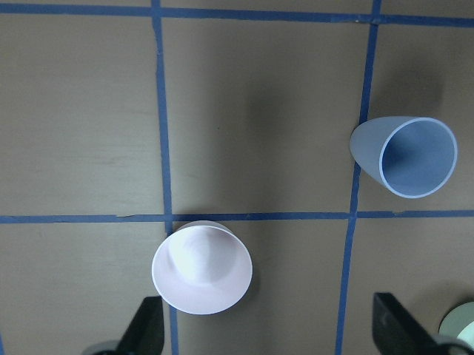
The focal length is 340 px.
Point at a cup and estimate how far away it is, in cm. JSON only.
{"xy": [409, 153], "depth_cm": 39.1}
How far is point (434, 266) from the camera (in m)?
0.485
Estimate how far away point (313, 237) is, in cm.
45.9
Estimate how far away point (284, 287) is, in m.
0.476
